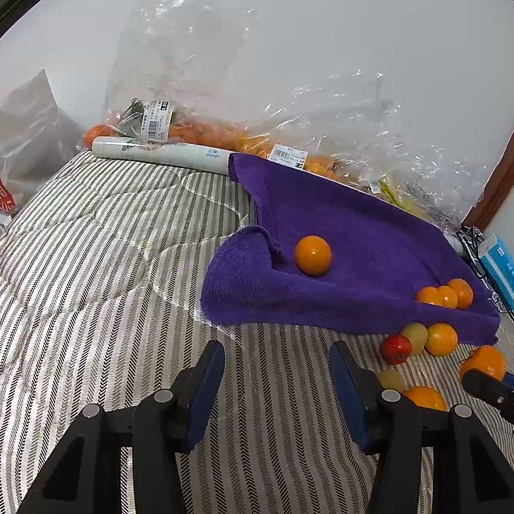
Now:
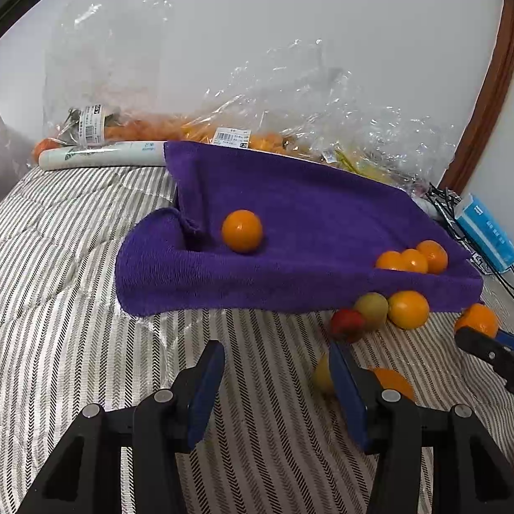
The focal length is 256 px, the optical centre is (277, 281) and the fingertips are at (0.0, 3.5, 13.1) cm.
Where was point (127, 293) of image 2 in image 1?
[213, 302]
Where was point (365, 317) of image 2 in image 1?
[411, 343]
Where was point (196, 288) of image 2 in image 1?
[279, 305]
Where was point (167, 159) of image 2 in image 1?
[237, 171]
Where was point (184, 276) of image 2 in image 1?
[275, 294]
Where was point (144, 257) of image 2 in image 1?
[240, 272]
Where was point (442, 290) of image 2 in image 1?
[468, 325]
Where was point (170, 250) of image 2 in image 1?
[267, 270]
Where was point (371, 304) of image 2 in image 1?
[415, 333]
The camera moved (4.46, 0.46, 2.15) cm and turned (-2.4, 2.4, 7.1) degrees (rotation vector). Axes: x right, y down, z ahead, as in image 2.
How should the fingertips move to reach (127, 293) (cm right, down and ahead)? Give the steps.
In image 1: (213, 302)
Lens distortion: too large to triangulate
Depth by eye ≈ 13.2 cm
Right of the camera ≈ -8.8 cm
Down from the camera ≈ 0.7 cm
From the fingertips = (right, down, depth) - fingertips = (-8.8, 0.7, 13.2) - (0.0, 3.5, 13.1) = (-8.8, -2.8, 0.1) cm
Is that point where the fingertips would close? no
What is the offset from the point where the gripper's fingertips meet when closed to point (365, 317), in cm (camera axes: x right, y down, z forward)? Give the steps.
In image 1: (411, 343)
Lens distortion: too large to triangulate
Depth by eye ≈ 17.1 cm
Right of the camera ≈ 6.2 cm
Down from the camera ≈ 2.5 cm
From the fingertips = (right, down, depth) - fingertips = (6.2, 2.5, 17.1) - (0.0, 3.5, 13.1) = (6.2, -1.0, 4.0) cm
Is that point where the fingertips would close? no
